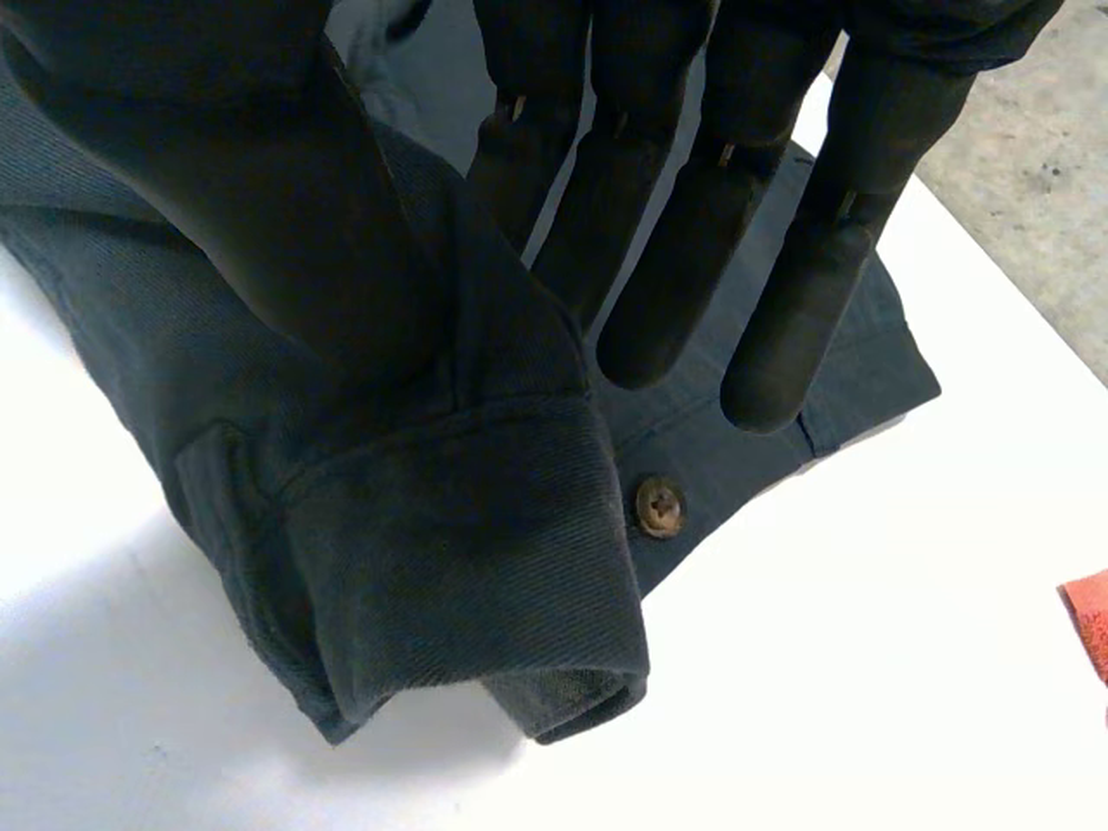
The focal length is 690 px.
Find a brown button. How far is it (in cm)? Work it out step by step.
Pixel: (657, 508)
Edges: (658, 478), (658, 537)
Size in the image = 537 − 478 = 59 px
True size ≈ 2.0 cm
Distance from the camera = focal length × true size / size in the image = 690 × 2.0 / 59 = 23.4 cm
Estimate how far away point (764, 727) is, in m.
0.203
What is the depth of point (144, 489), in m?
0.153
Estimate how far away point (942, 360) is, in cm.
41.0
